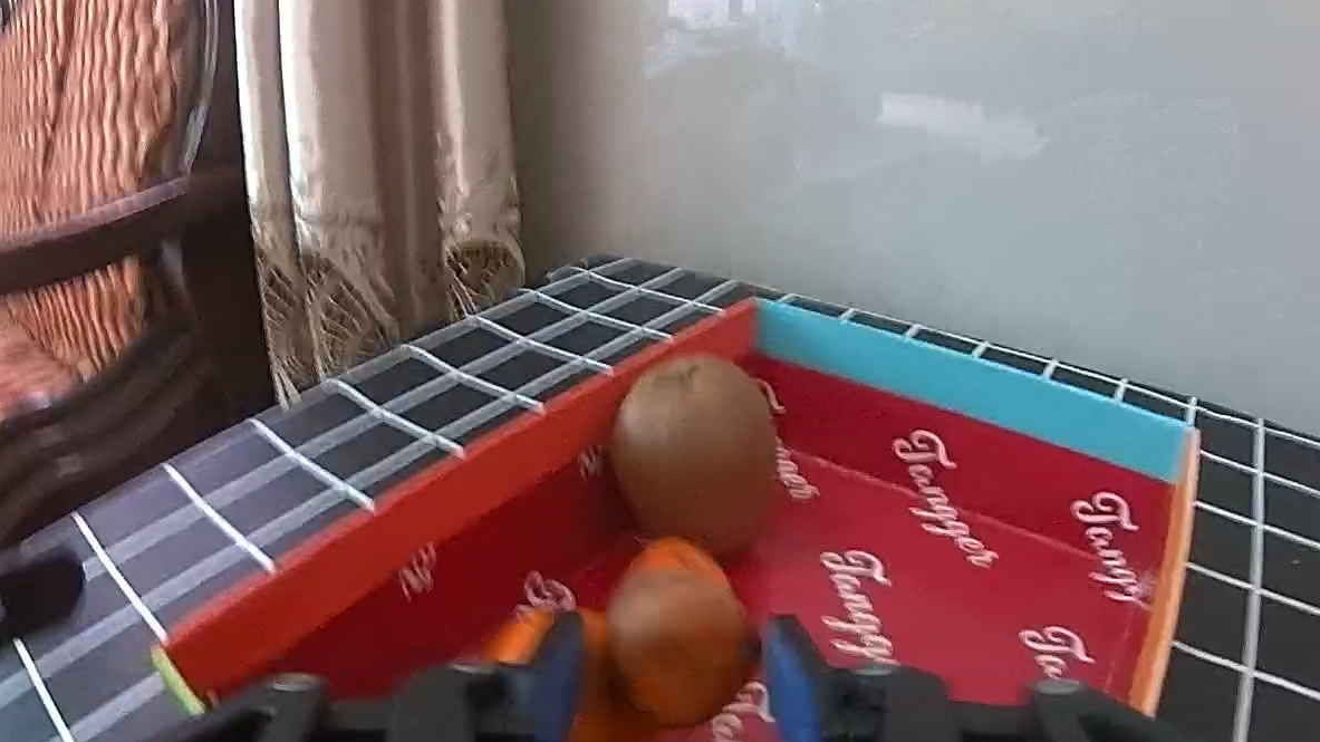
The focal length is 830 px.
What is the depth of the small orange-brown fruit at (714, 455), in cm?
23.9
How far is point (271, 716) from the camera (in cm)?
7.7
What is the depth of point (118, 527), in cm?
26.8
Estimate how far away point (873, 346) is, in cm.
28.4
